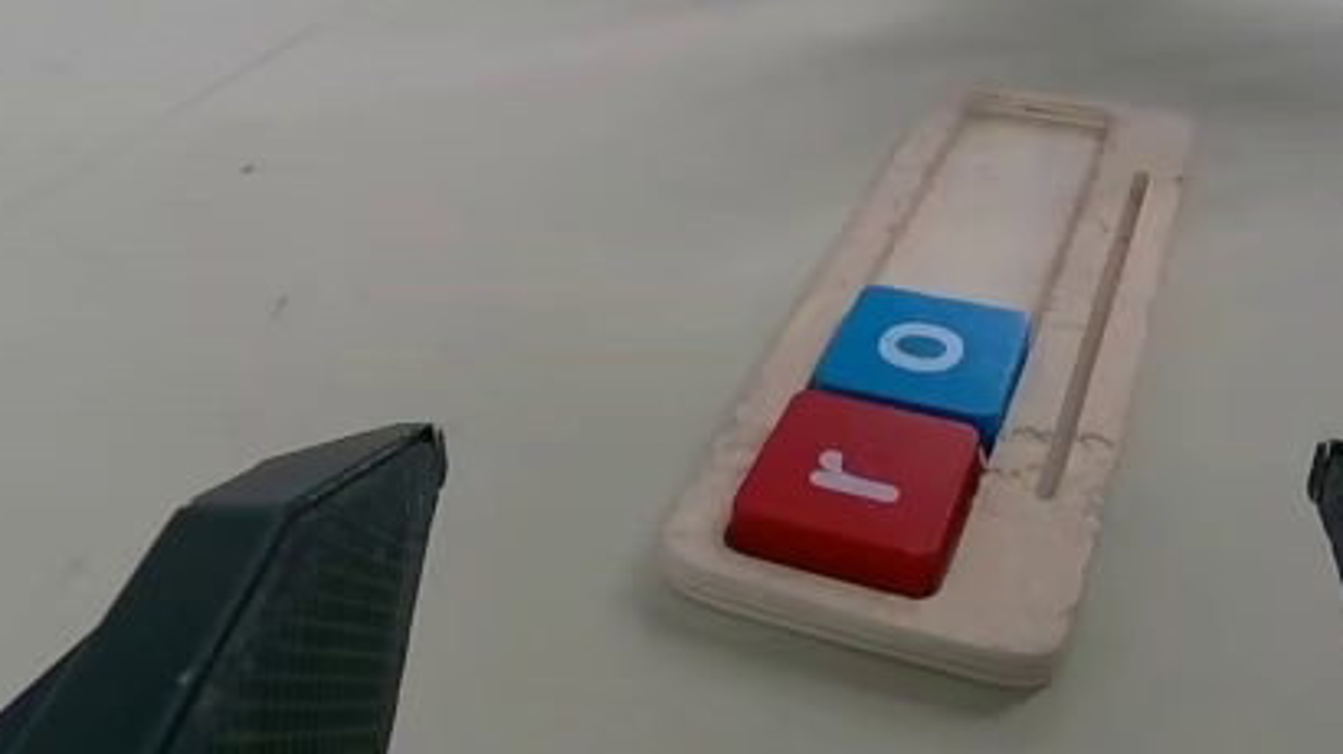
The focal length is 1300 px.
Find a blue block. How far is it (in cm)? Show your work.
Pixel: (908, 349)
Edges: (841, 321), (1017, 384)
Size in the image = √((1017 − 841)² + (384 − 321)²) = 187 px
Actual size ≈ 3.2 cm
Depth = focal length × actual size / size in the image = 1300 × 3.2 / 187 = 22.2 cm
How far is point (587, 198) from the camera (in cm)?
29.2
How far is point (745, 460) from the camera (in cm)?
20.7
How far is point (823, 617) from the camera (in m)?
0.185
